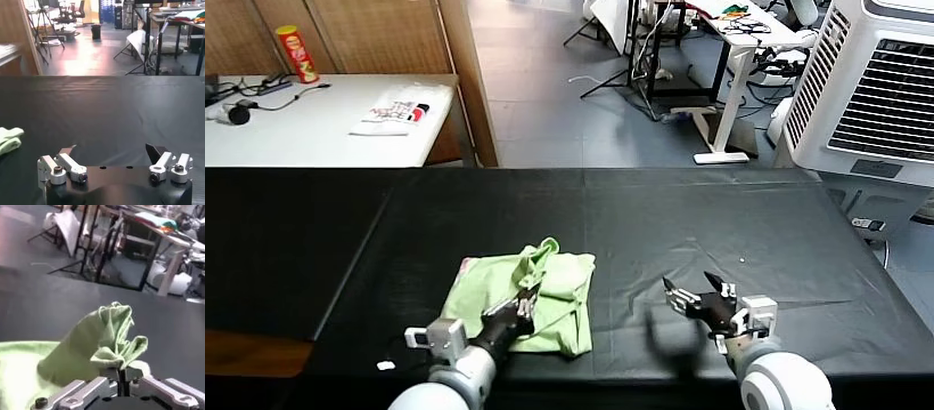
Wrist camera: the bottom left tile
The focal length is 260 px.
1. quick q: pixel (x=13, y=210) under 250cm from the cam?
No
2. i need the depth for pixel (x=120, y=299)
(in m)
Roughly 0.640m.
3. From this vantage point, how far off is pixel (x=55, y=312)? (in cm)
Somewhere near 51.0cm.
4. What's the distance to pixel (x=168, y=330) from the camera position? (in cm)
The camera is 58.3cm from pixel (x=168, y=330).
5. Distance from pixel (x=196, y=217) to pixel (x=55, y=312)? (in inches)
109.3in or so.
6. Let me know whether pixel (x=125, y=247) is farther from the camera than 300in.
No
